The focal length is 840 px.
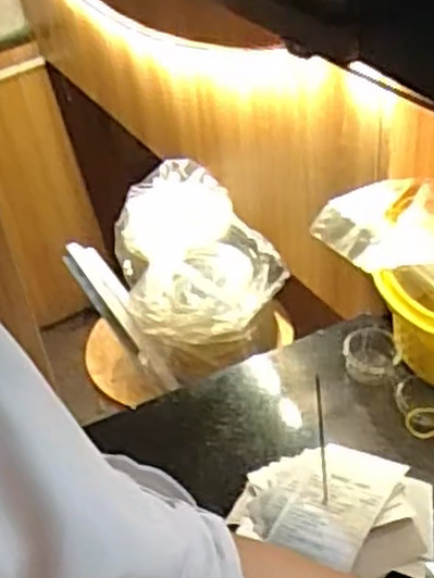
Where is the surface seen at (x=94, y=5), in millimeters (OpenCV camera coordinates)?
(-188, -430, 1344)

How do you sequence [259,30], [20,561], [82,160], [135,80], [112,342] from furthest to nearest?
1. [82,160]
2. [135,80]
3. [112,342]
4. [259,30]
5. [20,561]

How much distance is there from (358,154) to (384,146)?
46mm

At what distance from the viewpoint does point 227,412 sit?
2.751 ft

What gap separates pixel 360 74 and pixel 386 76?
32 millimetres

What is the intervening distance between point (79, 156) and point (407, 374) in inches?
53.70

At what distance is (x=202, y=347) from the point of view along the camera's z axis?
1054 millimetres

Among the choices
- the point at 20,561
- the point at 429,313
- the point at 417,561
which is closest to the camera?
the point at 20,561

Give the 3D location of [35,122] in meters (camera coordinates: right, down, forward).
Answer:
(-0.376, -0.342, 1.795)

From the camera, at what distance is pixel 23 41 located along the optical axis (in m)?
1.607

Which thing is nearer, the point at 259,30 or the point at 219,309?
the point at 259,30

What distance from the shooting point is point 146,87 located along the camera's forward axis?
4.308ft

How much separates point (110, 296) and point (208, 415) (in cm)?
46.9

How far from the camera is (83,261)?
131.7 centimetres

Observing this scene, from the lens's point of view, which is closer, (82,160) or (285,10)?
(285,10)

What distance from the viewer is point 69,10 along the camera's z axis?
144.7 cm

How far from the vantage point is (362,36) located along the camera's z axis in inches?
30.06

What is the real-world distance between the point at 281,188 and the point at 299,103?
0.176 m

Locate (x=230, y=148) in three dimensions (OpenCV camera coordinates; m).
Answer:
(0.018, -0.187, 1.160)

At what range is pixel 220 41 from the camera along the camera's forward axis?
1.012m

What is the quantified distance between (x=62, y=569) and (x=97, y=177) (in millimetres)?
1871

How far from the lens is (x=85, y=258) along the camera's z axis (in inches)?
51.94

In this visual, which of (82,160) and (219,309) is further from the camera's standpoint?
(82,160)
